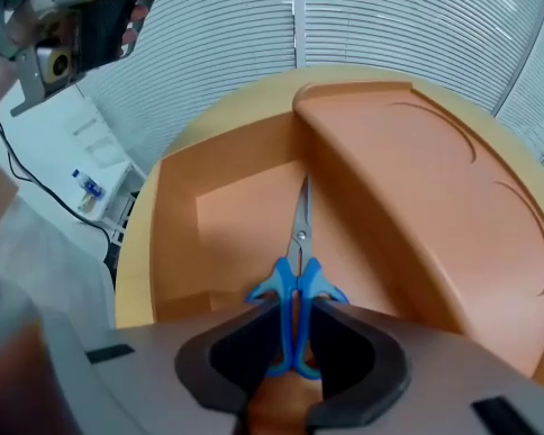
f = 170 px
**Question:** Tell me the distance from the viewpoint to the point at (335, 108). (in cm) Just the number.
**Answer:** 11.5

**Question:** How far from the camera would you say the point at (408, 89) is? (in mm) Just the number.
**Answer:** 119

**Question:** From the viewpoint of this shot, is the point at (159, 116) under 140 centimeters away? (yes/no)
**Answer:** yes

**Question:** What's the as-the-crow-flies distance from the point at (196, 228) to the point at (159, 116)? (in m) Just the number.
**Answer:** 0.965

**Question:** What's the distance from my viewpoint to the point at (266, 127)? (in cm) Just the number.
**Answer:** 13.9

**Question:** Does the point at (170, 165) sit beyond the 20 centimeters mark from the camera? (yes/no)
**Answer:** no

